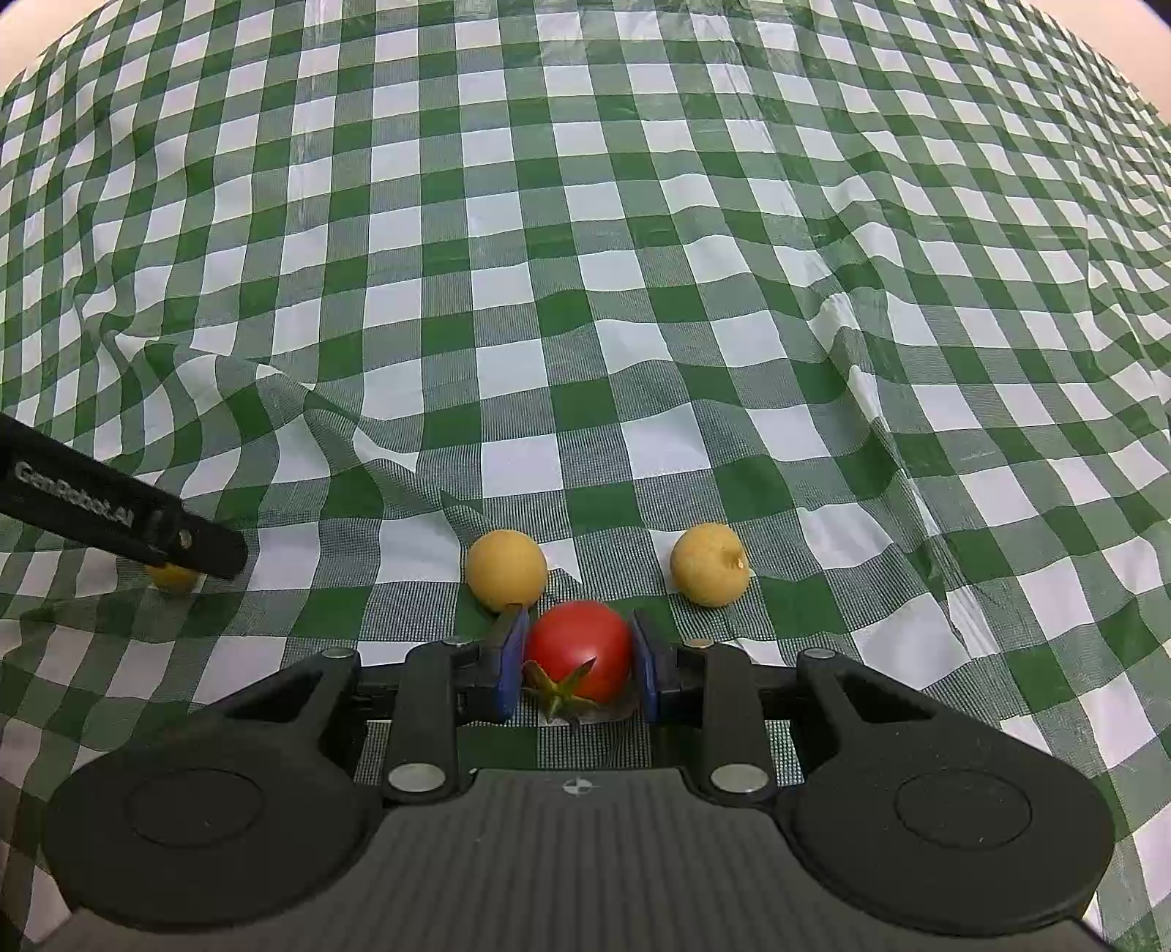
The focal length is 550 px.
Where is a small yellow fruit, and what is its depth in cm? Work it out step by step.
Location: (709, 563)
Endpoints: (695, 526), (724, 606)
Size in the image = √((724 - 695)² + (606 - 526)²) = 85 px
Real size ≈ 2.8 cm
Distance = focal length · real size / size in the image = 550 · 2.8 / 85 = 18.1 cm
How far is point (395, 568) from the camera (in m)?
0.191
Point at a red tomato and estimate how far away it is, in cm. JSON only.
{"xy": [571, 636], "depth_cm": 12.8}
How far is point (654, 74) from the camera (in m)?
0.307
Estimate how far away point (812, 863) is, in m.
0.041
